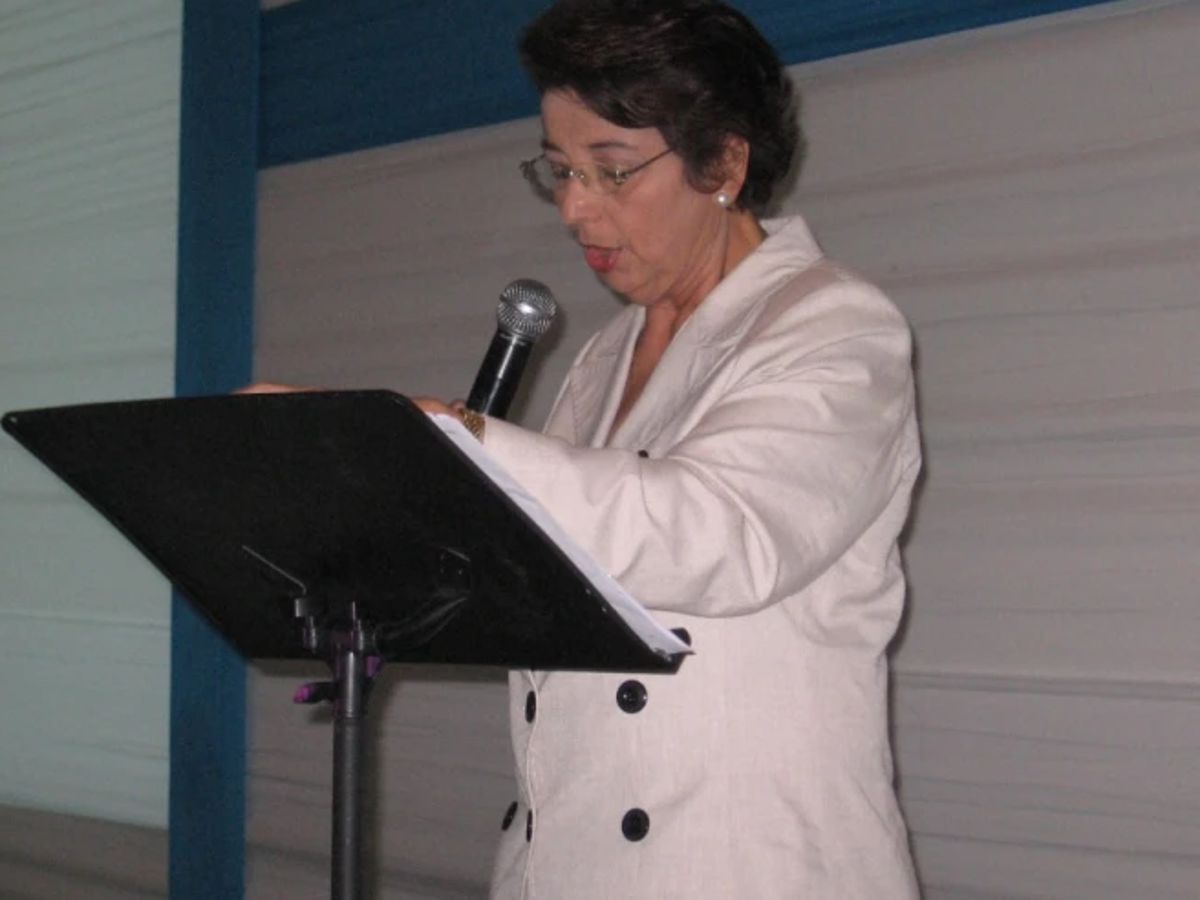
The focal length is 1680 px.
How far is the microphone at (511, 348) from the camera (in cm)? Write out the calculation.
Opposite edges: (536, 279), (492, 416)
Physical size across the line of sight ≈ 13.5 cm
Apparent size = √((536 - 492)² + (416 - 279)²) = 144 px
Distance from the camera = focal length × physical size / apparent size = 1680 × 13.5 / 144 = 157.5 cm
